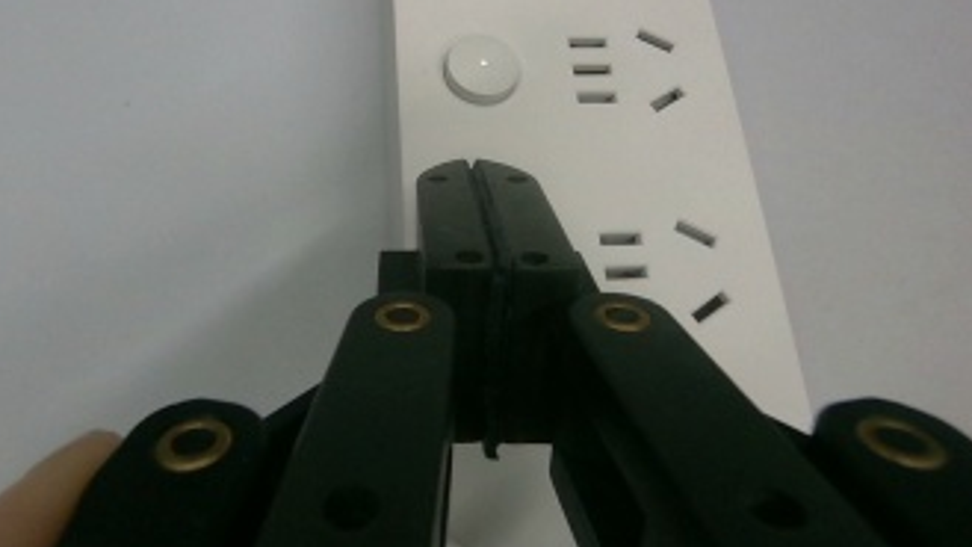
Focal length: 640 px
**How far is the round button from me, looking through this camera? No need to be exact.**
0.13 meters

